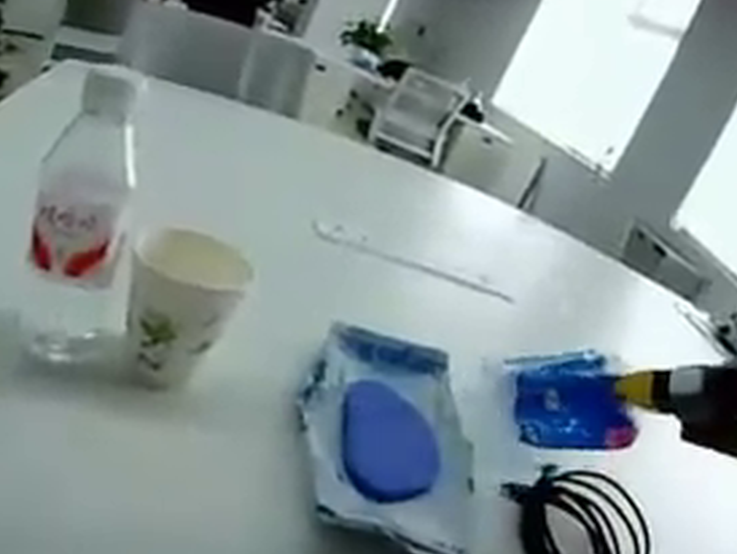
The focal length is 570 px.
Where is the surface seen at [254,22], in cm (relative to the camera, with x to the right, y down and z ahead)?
(-54.7, -134.6, 272.2)

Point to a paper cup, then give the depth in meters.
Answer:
(181,302), 0.298 meters

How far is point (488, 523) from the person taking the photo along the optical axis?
35.8 centimetres

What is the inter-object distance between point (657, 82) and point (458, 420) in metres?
3.67

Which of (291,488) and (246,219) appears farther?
(246,219)

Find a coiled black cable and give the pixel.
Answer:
(585, 531)

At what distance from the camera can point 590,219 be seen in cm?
183.2

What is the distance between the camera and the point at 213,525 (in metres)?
0.26

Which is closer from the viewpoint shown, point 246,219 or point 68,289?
point 68,289

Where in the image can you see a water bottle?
(76, 224)

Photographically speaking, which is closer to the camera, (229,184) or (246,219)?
(246,219)

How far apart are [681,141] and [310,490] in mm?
3385

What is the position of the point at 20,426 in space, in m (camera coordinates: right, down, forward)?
(-0.184, 0.074, 0.252)

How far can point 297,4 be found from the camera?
5810mm

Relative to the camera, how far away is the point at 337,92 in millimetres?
3447

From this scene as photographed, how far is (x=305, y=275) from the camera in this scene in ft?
1.82

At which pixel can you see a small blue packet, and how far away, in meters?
[566,402], 0.466 meters

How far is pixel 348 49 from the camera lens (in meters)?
3.84

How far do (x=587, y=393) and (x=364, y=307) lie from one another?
0.742 feet

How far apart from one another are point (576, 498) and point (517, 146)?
408.4cm

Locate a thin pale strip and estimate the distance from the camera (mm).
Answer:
[404,259], 721 mm

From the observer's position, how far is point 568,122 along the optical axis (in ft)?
12.92
